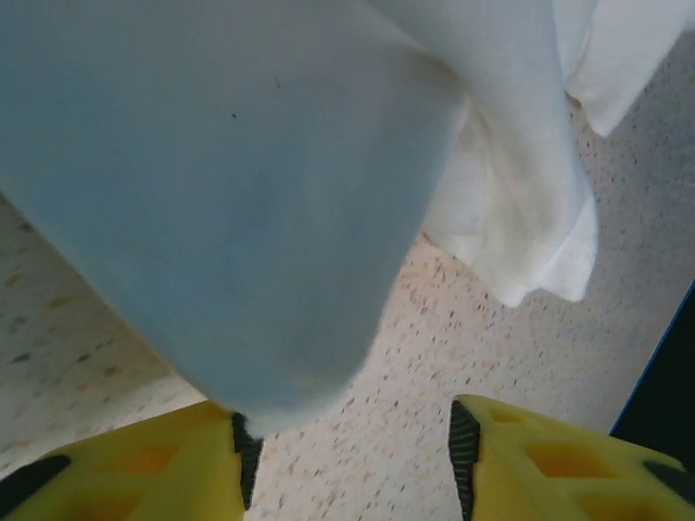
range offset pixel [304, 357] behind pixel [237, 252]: 21 mm
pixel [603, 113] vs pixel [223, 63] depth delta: 89 mm
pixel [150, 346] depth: 87 mm
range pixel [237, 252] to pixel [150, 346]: 27 mm
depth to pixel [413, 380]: 162 mm
